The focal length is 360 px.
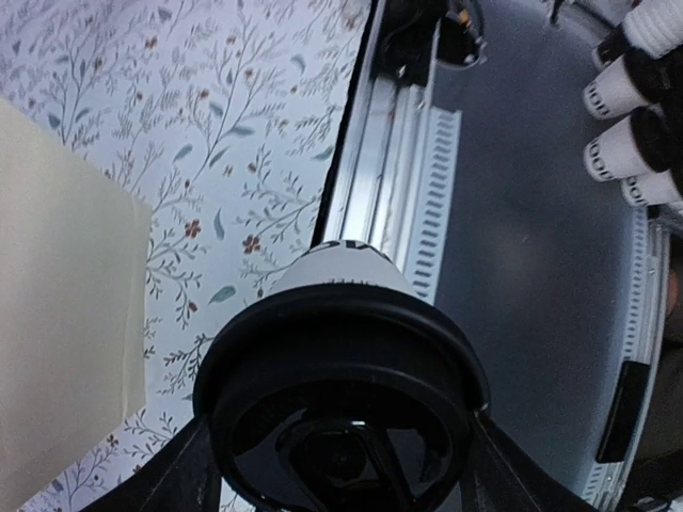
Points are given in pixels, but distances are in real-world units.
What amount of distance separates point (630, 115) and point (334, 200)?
388 mm

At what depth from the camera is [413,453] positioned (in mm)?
81

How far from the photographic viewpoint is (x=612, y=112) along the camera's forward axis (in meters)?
0.41

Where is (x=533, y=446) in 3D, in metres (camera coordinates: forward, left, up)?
(0.375, -0.250, -0.251)

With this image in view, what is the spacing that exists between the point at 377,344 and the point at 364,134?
0.34 meters

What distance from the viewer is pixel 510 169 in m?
0.41

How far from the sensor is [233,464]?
84 mm

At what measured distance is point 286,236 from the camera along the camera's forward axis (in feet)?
1.18

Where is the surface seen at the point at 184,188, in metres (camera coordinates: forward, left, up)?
(0.350, 0.160, 0.065)

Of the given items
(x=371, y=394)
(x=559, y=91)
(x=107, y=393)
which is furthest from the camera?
(x=559, y=91)

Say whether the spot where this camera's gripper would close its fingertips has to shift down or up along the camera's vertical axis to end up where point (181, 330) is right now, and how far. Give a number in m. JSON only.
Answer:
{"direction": "down", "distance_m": 0.027}

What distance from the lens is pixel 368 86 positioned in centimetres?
39.1

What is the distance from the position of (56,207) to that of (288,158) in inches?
9.44

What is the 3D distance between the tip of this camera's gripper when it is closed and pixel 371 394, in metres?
0.03

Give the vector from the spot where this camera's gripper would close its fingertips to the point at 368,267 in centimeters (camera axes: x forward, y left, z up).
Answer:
(3.3, -1.0, 4.6)

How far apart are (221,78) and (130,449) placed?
42.7 cm

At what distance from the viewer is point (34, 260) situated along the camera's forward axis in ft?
0.50

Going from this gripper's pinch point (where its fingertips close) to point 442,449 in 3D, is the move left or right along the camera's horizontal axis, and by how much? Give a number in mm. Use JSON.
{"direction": "right", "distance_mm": 26}

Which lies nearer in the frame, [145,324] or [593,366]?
[145,324]

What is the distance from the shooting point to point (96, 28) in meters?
0.35

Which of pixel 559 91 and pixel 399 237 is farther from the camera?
pixel 559 91

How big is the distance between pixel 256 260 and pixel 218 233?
0.05m

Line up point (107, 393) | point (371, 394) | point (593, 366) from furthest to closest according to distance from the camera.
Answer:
point (593, 366), point (107, 393), point (371, 394)

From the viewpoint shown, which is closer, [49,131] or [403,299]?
[403,299]

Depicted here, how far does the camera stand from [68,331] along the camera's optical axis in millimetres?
191

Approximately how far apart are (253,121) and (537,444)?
20.56 inches

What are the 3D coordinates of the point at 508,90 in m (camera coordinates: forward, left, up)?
(0.421, -0.229, 0.217)
